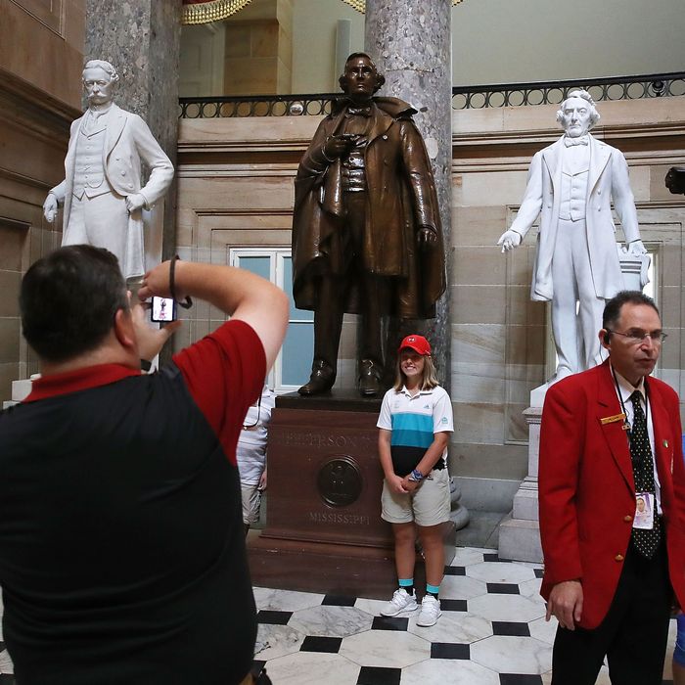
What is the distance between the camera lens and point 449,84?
20.4ft

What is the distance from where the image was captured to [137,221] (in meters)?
5.64

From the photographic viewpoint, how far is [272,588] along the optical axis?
4.20 meters

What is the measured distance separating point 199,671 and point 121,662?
12 centimetres

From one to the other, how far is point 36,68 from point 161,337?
22.6 ft

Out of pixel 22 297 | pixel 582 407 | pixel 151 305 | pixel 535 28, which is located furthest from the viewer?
pixel 535 28

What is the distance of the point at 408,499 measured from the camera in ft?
12.9

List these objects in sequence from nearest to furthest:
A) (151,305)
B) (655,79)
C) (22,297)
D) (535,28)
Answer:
(22,297), (151,305), (655,79), (535,28)

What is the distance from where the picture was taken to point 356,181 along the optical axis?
173 inches

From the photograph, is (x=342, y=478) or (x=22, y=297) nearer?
(x=22, y=297)

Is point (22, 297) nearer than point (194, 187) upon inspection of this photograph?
Yes

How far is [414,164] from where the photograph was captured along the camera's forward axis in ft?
14.4

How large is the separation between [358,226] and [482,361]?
122 inches

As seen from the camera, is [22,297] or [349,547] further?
[349,547]

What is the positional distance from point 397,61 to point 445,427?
3433mm

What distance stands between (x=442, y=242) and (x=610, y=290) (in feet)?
5.23

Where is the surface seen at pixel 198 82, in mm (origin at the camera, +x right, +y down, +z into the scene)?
(-2084, -3751, 10625)

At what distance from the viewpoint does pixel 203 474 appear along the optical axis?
3.71ft

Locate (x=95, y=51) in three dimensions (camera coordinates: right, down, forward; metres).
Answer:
(-2.25, -2.65, 6.70)

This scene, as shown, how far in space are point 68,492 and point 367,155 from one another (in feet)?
12.0

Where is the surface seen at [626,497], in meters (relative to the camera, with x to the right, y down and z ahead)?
(0.82, 0.45, 2.13)

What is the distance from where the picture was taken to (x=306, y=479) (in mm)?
4309

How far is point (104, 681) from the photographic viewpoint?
3.45 feet
